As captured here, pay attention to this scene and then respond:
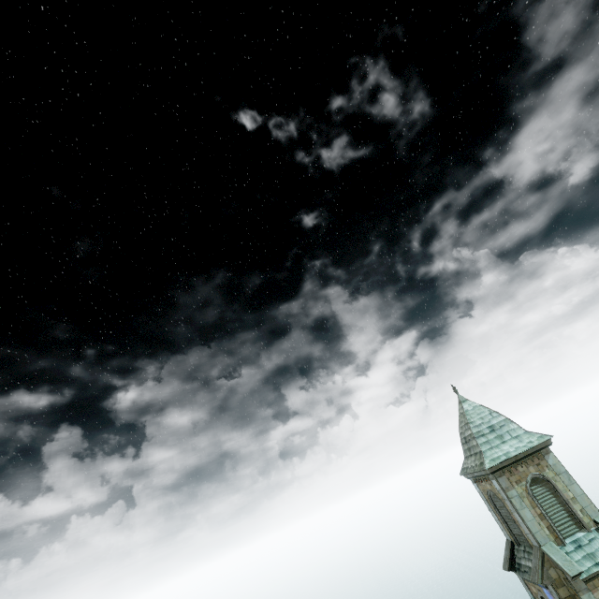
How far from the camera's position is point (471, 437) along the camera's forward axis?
972 inches

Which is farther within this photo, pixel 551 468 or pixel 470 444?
pixel 470 444

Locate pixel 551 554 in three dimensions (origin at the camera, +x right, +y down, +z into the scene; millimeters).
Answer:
(15909, 16087, 18891)

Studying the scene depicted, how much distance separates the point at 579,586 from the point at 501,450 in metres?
7.54

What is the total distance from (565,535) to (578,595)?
303 centimetres

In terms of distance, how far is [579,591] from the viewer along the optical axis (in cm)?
1764

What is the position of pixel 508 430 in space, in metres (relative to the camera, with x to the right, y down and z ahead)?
(16.68, 10.41, 23.88)

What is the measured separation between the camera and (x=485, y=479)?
2328 cm

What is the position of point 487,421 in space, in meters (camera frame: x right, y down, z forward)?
(15.47, 10.07, 24.69)

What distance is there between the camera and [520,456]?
22.1 meters

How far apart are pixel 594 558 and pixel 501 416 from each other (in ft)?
29.7

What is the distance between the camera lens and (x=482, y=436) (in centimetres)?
2391

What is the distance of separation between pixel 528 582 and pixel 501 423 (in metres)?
10.5

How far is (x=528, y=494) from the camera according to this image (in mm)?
21047

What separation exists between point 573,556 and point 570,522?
198cm

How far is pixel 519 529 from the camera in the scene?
21.1 metres

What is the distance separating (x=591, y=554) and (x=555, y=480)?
13.1ft

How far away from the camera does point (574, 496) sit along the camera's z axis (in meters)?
20.7

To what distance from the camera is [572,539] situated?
767 inches

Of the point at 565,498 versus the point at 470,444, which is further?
the point at 470,444
